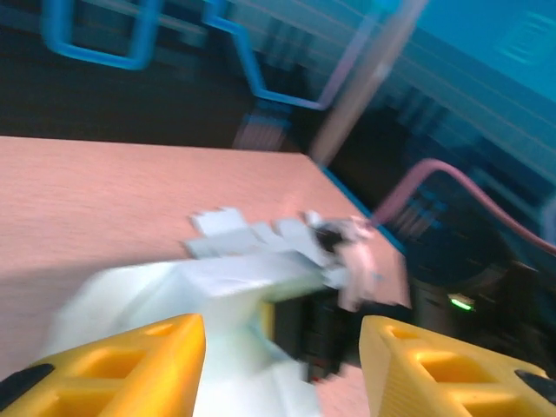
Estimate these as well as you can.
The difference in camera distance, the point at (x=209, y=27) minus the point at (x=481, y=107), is -11.8 centimeters.
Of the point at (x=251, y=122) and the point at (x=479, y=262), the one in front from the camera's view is the point at (x=479, y=262).
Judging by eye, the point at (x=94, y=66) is 51.5 centimeters from the camera.
